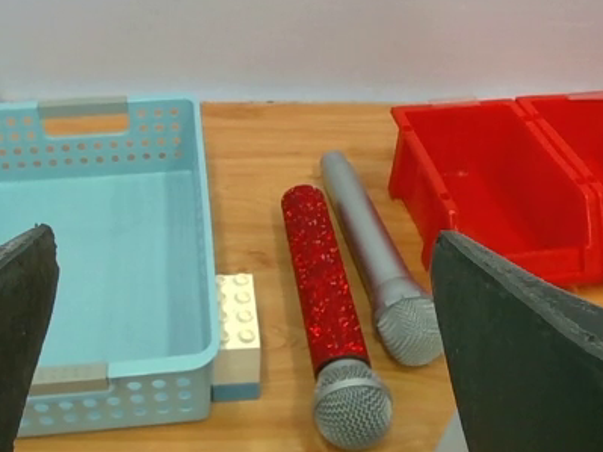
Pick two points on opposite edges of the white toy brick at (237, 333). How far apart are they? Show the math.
Physical size ≈ 8.3 cm
Opposite edges: (237, 274), (237, 398)
Apparent size = 398 − 274 = 124 px
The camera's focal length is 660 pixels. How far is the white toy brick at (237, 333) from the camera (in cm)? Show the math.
Depth = focal length × physical size ÷ apparent size = 660 × 8.3 ÷ 124 = 44.2 cm
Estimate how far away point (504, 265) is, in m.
0.118
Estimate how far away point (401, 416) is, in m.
0.440
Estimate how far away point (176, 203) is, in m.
0.604
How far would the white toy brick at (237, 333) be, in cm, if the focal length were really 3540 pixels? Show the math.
Depth = focal length × physical size ÷ apparent size = 3540 × 8.3 ÷ 124 = 237.0 cm
